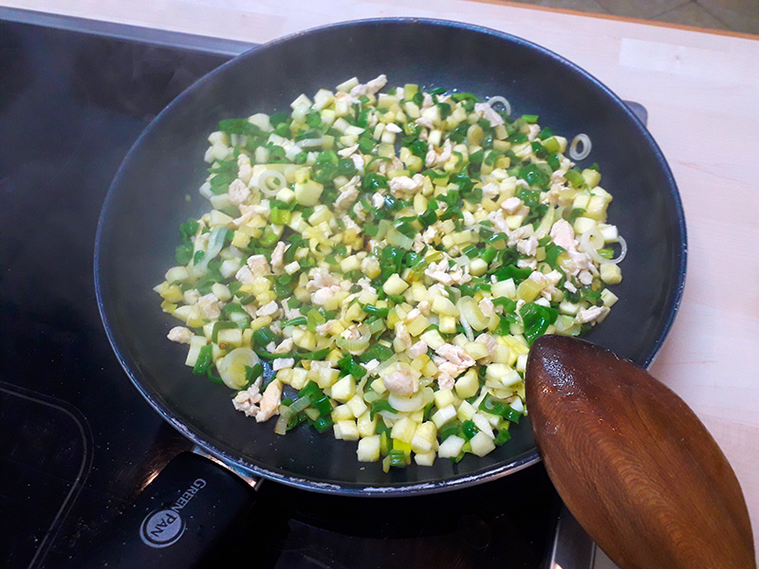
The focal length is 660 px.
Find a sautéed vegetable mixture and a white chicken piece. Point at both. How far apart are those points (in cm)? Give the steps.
Sautéed vegetable mixture: at (391, 265), depth ≈ 35.0 cm
White chicken piece: at (451, 364), depth ≈ 32.3 cm
Offset in the image plane ≈ 5.7 cm
Depth offset = 35.0 - 32.3 = 2.7 cm
Total distance = √(offset in the image plane² + depth offset²) = √(5.7² + 2.7²) = 6.3 cm
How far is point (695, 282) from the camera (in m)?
0.335
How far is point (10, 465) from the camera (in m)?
0.323
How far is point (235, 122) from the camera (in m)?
0.391
